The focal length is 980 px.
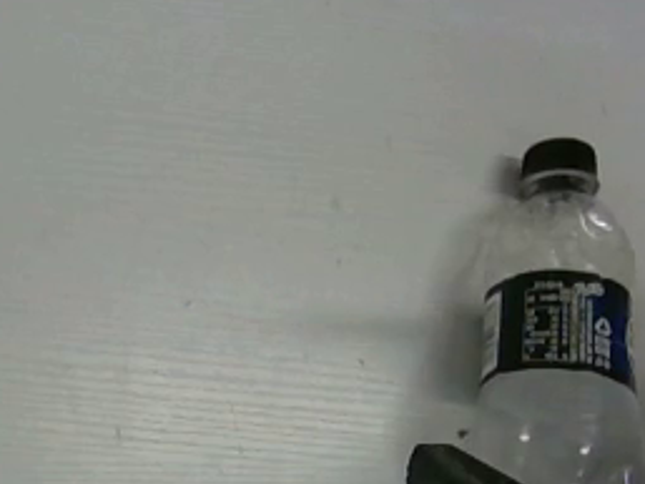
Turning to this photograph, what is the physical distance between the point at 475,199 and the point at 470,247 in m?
0.02

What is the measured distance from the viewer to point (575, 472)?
0.36m

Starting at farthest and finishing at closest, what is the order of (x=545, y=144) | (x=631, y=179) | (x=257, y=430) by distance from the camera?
(x=631, y=179)
(x=545, y=144)
(x=257, y=430)

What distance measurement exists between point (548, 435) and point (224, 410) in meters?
0.12

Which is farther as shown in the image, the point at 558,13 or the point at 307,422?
the point at 558,13

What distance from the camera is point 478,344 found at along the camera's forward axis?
42.2 cm

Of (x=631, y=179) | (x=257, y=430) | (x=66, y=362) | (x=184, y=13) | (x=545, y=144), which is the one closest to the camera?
(x=66, y=362)

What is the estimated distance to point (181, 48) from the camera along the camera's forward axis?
1.313 ft

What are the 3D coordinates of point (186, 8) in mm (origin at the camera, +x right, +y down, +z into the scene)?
(-56, -94, 406)

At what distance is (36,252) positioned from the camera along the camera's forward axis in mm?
354

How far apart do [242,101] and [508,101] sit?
0.409 feet

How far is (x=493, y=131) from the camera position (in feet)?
1.48

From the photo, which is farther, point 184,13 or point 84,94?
point 184,13

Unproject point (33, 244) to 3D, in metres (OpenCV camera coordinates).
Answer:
(-0.106, 0.000, 0.354)

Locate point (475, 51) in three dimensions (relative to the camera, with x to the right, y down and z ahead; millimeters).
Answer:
(65, -82, 459)

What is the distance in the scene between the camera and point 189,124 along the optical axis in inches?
15.46

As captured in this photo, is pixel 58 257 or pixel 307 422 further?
pixel 307 422

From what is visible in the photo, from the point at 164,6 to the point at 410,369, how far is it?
177mm

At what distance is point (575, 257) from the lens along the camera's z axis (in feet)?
1.29

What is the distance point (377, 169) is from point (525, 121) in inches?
3.09

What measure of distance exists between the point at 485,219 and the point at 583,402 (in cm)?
10.0

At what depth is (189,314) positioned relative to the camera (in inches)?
14.65

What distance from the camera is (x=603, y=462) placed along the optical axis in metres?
0.37
